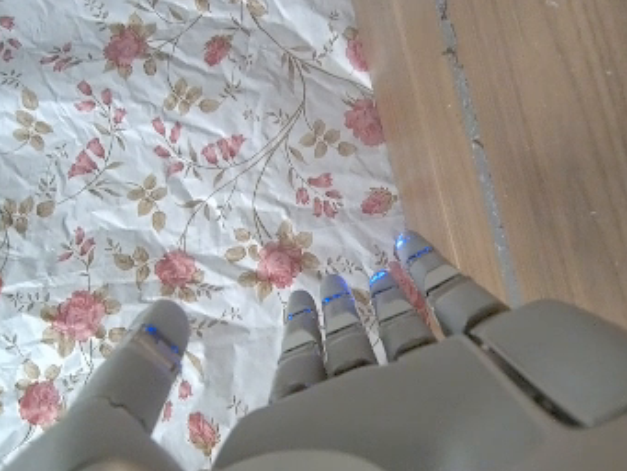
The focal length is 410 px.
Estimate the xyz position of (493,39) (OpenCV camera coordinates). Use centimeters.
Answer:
(9.8, -9.6, 22.4)

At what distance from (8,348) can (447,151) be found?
0.52 metres

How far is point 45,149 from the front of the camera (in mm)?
549

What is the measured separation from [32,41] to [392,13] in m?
0.47

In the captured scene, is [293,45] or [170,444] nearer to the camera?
[170,444]

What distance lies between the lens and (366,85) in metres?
0.55

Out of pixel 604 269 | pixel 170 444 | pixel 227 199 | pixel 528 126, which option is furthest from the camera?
pixel 227 199

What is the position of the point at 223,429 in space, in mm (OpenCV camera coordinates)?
(-101, 203, 459)

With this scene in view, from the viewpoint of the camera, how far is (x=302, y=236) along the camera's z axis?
509 mm

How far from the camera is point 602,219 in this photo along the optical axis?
0.547ft

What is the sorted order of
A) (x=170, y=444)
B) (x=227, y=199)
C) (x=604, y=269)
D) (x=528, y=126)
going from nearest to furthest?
(x=604, y=269) < (x=528, y=126) < (x=170, y=444) < (x=227, y=199)

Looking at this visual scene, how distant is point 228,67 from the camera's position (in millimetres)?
551

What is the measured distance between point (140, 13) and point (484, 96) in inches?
19.63

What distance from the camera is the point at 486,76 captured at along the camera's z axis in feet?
0.79

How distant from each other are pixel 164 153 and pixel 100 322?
20.1 cm

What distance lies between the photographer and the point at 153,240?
51.6cm

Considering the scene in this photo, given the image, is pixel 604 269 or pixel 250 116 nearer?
pixel 604 269

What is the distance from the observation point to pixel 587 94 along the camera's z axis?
0.531 ft

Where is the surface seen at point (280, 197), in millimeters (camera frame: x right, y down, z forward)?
(-39, -41, 518)

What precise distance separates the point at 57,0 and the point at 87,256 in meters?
0.31

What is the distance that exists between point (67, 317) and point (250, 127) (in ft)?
0.97

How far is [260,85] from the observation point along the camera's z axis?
0.55 metres

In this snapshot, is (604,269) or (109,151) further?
(109,151)
